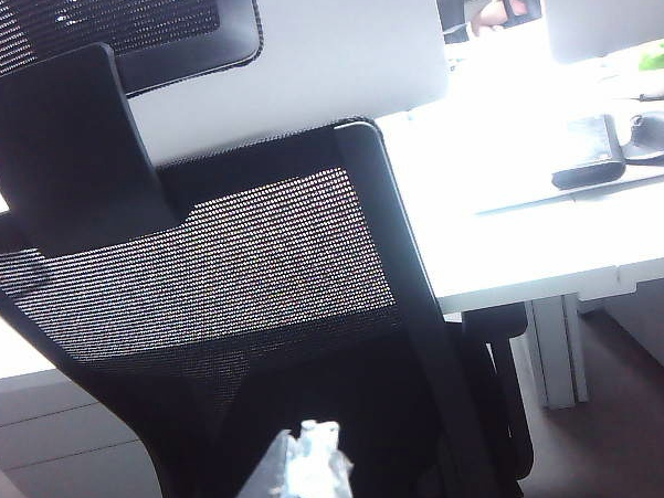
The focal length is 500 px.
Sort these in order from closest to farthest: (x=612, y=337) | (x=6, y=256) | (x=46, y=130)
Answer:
(x=46, y=130)
(x=6, y=256)
(x=612, y=337)

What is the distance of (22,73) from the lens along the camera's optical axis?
0.353 m

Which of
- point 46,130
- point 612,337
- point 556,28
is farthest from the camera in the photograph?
point 612,337

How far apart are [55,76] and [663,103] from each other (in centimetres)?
86.4

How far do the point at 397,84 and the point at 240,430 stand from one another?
81.5 centimetres

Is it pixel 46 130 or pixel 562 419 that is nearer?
pixel 46 130

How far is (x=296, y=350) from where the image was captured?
1.752 ft

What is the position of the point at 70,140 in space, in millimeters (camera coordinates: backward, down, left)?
(-369, -78, 189)

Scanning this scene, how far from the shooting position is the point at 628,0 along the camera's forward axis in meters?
0.996

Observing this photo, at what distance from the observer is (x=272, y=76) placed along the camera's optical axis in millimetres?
1123

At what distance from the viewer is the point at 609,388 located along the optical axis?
1.330 metres

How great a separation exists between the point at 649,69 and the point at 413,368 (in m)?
0.669

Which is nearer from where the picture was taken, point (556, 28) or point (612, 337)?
point (556, 28)

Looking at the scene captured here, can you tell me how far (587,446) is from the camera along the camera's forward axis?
3.995 feet

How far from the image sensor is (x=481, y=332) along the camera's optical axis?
2.148 ft

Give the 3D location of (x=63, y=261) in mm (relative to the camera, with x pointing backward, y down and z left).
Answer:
(-478, 11, 250)

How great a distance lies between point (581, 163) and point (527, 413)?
94.0cm

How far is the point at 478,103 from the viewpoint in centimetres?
107.9

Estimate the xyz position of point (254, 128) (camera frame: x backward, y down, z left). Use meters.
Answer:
(-1.187, -0.284, 0.182)

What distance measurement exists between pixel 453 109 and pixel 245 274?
78.9cm

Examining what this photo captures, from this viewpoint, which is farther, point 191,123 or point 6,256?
point 191,123

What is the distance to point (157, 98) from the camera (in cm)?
116.2

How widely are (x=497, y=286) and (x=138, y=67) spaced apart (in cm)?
39.7
